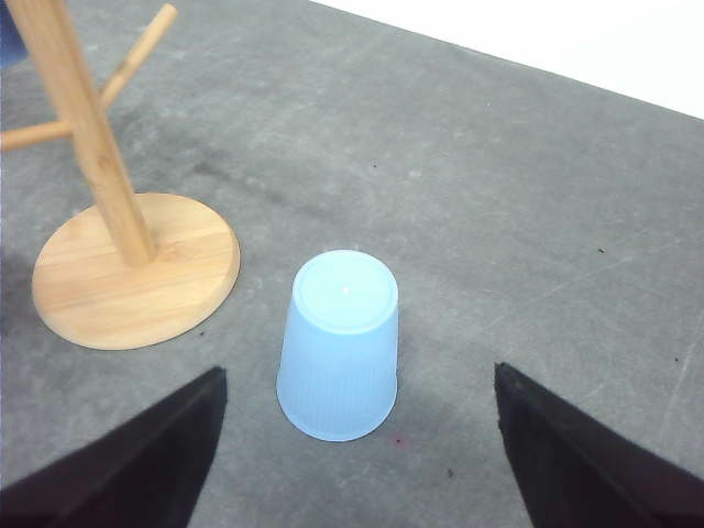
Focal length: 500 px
Query: What gripper opening do I need for the blue cup at (336, 382)? Report lengths in meters. Leave out the unit.
Result: 0.064
Query: depth from camera for the blue cup at (336, 382)
Report lengths in meters. Leave out the unit.
Result: 0.276
